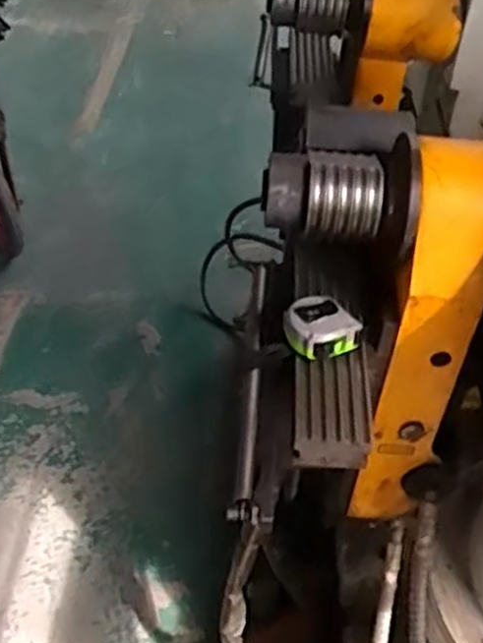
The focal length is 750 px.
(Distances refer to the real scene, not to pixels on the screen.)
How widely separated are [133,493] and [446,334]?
4.041 ft

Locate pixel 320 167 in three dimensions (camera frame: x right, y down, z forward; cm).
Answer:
(7.0, -13.7, 66.2)

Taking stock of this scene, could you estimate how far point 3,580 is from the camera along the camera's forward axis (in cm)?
160.6

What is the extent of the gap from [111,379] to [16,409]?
23.8 cm

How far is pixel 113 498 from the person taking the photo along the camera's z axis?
5.779 feet

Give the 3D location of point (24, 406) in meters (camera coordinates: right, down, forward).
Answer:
(-0.532, 0.208, 1.905)

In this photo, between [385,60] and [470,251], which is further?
[385,60]

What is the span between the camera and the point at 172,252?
2.28 metres

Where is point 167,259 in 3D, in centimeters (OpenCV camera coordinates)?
(-21.8, -18.7, 225.9)

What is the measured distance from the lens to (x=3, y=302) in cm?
211.7

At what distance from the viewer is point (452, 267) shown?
0.64 m

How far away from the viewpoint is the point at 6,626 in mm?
1542

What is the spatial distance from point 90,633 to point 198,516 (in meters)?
0.33

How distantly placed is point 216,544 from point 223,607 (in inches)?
18.24

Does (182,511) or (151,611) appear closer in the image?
(151,611)

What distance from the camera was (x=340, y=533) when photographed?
1.49 meters

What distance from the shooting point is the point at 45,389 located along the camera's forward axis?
6.360ft

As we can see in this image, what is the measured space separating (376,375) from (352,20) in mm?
563

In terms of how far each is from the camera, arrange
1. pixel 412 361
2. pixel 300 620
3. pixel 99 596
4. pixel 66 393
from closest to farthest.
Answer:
pixel 412 361 < pixel 300 620 < pixel 99 596 < pixel 66 393

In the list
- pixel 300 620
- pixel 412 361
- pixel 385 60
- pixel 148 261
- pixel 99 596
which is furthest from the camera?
pixel 148 261

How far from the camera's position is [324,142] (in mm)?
750

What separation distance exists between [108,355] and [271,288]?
1315 mm
